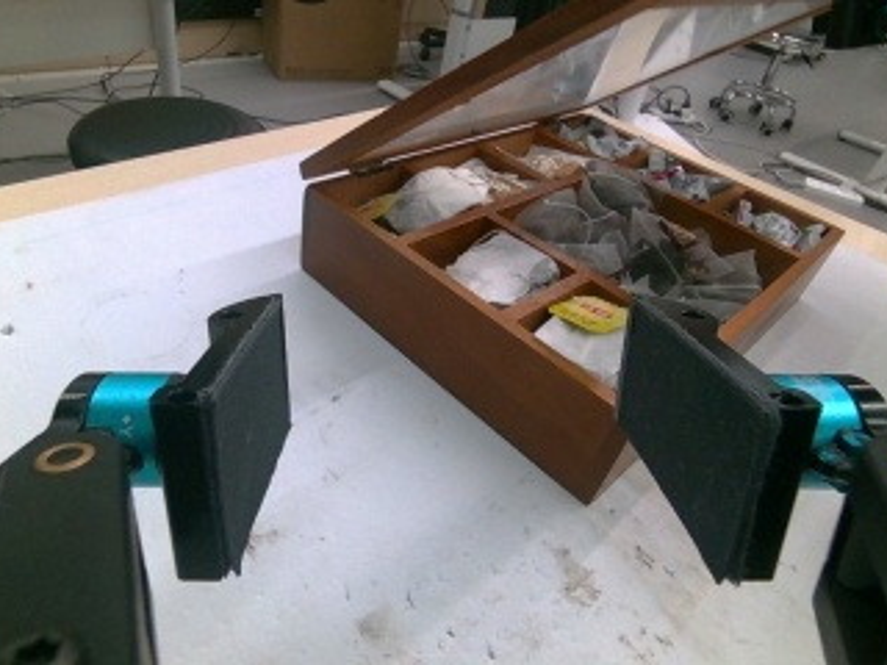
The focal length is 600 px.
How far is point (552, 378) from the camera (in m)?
0.226
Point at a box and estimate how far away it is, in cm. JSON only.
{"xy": [331, 37], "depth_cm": 241.9}
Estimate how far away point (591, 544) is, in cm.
22.8
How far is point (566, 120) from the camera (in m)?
0.436
